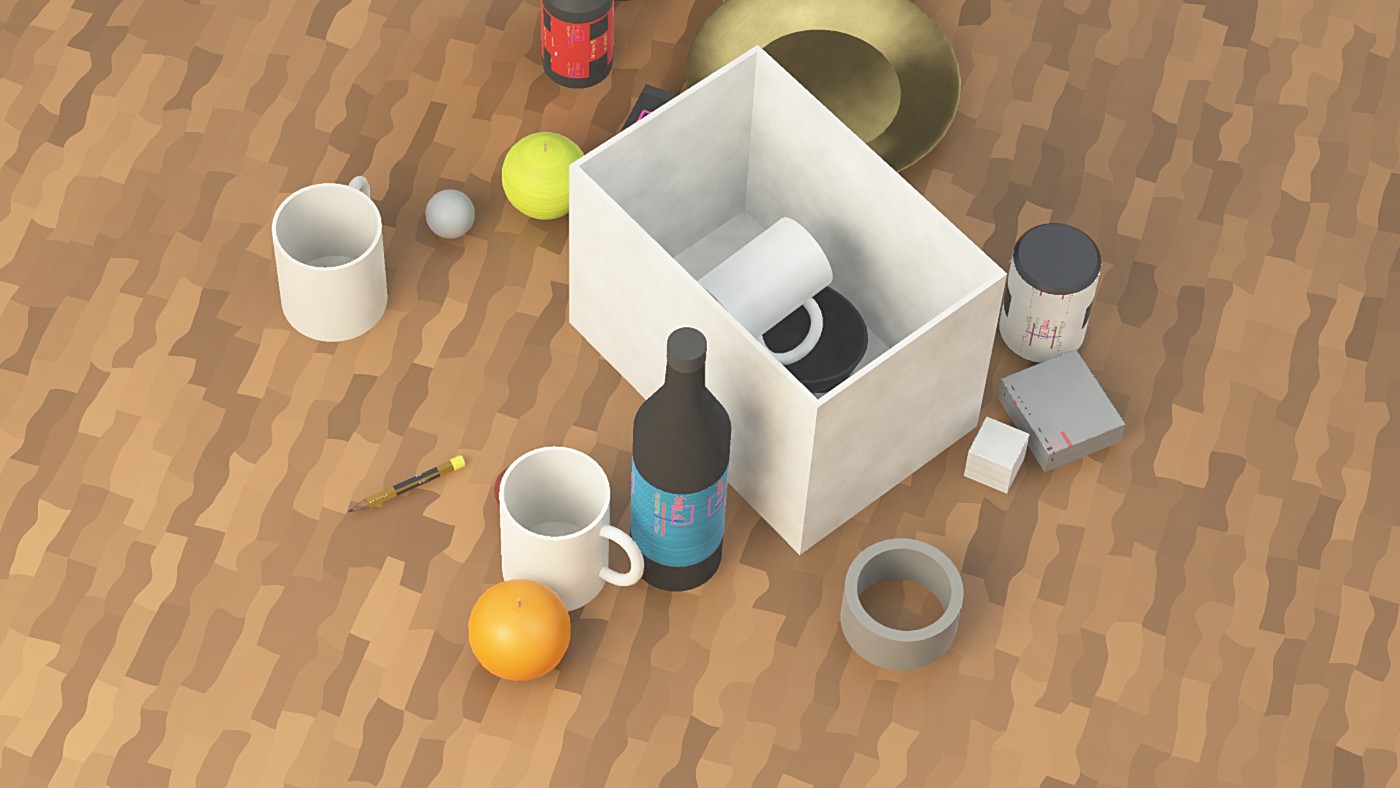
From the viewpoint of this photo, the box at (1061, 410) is 2.62m away.
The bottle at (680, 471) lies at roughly 2.40m from the camera.
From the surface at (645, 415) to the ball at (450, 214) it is 0.39m.
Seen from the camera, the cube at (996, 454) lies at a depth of 2.59m.
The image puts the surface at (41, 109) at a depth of 2.80m.
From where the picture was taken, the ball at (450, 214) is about 2.70m away.
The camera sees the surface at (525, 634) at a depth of 2.44m.
